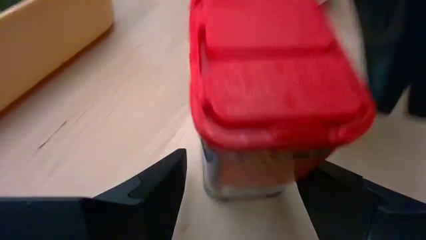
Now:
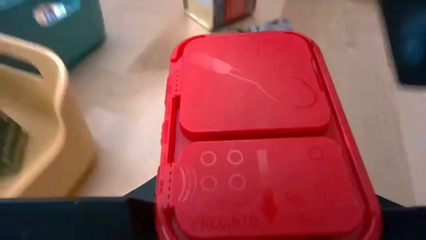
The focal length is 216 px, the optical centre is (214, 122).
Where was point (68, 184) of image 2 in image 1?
[78, 33]
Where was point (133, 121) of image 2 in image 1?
[147, 12]
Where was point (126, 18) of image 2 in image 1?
out of view
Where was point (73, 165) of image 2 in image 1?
[84, 13]
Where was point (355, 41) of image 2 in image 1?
out of view
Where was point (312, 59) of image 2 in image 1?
moved
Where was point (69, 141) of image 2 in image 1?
out of view
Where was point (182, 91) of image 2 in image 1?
moved
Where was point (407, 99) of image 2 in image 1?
out of view
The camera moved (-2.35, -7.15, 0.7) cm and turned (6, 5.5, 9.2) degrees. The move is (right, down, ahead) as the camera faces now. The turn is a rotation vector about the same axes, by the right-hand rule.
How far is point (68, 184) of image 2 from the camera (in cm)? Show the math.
In image 1: (78, 33)
Lens distortion: small
With the camera's turn undone = (78, 33) rotated by (-6, -5.5, -9.2) degrees = (41, 78)
Disparity in y = 78 - 184 = -106 px
Pixels from centre = 78 - 122 = -44 px
Depth = (focal length · move down - pixels from centre · move ahead) / disparity = (216 · (-7.15) - (-44) · 0.7) / (-106) = (-1544.4 - (-30.8)) / (-106) = -1513.6 / (-106) = 14.3 cm
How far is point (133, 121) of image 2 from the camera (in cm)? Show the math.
In image 1: (147, 12)
Lens distortion: small
With the camera's turn undone = (147, 12) rotated by (-6, -5.5, -9.2) degrees = (112, 49)
Disparity in y = 49 - 121 = -72 px
Pixels from centre = 49 - 122 = -73 px
Depth = (focal length · move down - pixels from centre · move ahead) / disparity = (216 · (-7.15) - (-73) · 0.7) / (-72) = (-1544.4 - (-51.1)) / (-72) = -1493.3 / (-72) = 20.7 cm
